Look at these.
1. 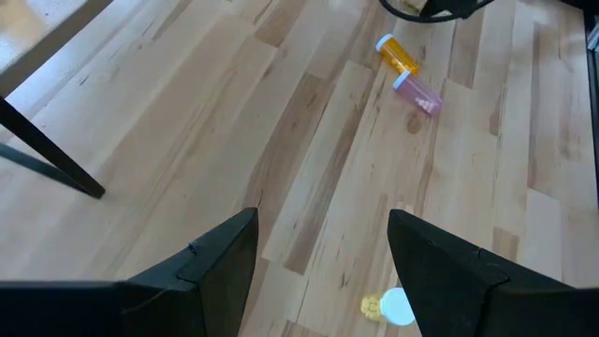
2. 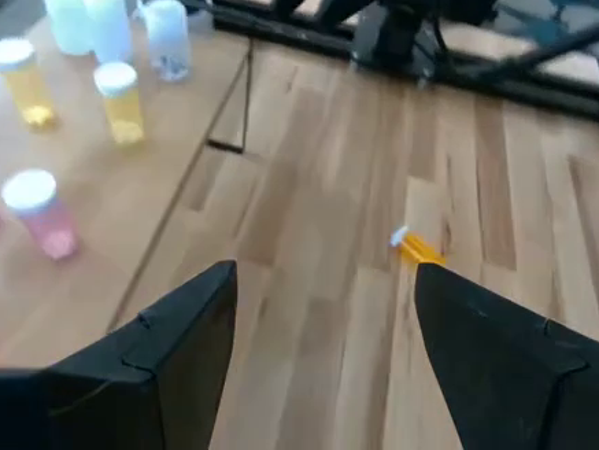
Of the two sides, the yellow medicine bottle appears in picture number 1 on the right.
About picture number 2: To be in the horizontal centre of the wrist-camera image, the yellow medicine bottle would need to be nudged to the right.
